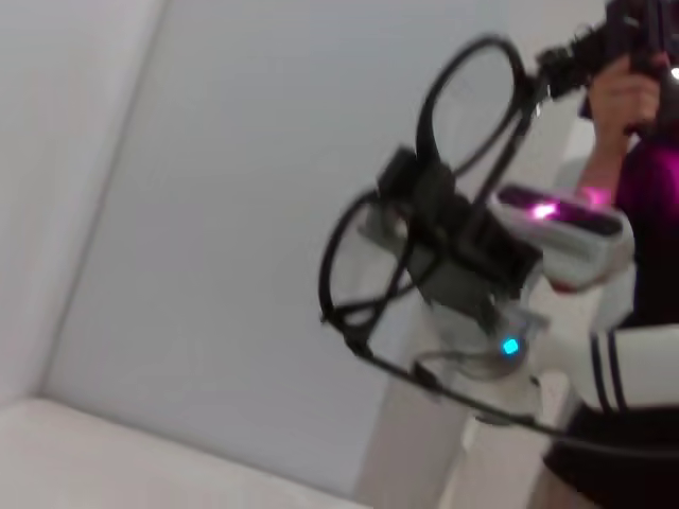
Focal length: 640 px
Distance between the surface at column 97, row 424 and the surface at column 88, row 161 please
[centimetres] 27.9cm
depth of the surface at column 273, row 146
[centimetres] 69.8cm
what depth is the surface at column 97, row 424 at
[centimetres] 69.3cm
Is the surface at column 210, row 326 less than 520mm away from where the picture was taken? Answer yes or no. no
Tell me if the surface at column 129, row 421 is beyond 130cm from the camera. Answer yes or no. no
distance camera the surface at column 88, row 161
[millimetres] 679mm
